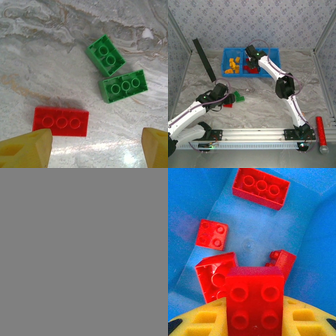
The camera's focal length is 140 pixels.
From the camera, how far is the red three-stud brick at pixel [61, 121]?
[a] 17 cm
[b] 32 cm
[a] 17 cm
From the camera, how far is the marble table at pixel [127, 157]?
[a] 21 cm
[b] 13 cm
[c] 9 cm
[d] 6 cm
[a] 21 cm
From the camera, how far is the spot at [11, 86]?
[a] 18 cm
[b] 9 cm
[a] 18 cm
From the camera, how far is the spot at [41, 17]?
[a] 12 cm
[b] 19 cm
[b] 19 cm
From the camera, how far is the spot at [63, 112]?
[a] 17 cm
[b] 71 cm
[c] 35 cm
[a] 17 cm
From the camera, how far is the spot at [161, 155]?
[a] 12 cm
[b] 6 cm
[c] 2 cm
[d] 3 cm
[b] 6 cm
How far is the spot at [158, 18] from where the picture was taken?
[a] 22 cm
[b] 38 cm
[a] 22 cm
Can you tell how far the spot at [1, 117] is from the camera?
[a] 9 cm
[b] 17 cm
[b] 17 cm
